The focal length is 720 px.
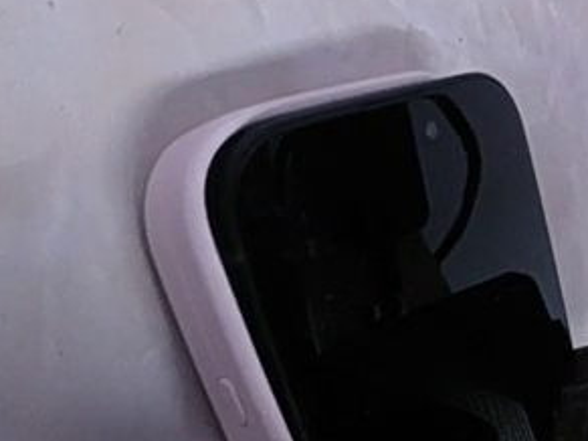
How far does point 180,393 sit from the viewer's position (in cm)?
9.6

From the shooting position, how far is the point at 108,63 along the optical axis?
0.314ft

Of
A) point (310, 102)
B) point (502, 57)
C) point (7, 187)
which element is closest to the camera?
point (7, 187)

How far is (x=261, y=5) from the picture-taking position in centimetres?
12.0

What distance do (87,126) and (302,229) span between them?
33mm

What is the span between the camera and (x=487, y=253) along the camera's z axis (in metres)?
0.13

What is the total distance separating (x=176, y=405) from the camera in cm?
9.5

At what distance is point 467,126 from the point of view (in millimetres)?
133

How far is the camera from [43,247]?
8.5 cm

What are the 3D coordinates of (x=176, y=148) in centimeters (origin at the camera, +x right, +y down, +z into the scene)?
(-1.6, -1.0, 9.7)

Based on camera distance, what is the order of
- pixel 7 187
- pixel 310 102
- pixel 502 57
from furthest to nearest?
pixel 502 57 > pixel 310 102 > pixel 7 187

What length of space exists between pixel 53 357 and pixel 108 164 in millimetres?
26

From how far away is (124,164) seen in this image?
9.5 cm

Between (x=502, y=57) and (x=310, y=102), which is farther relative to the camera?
(x=502, y=57)

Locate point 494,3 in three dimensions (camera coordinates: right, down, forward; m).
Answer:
(0.054, -0.061, 0.188)

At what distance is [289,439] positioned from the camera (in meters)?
0.09

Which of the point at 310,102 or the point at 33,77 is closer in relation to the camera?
the point at 33,77

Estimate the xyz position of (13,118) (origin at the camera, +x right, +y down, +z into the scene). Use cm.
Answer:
(-3.5, -1.3, 8.4)

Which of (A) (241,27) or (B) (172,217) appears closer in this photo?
(B) (172,217)

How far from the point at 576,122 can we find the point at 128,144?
0.563ft

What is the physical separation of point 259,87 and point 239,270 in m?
0.04

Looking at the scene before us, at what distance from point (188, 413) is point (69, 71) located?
0.05 m
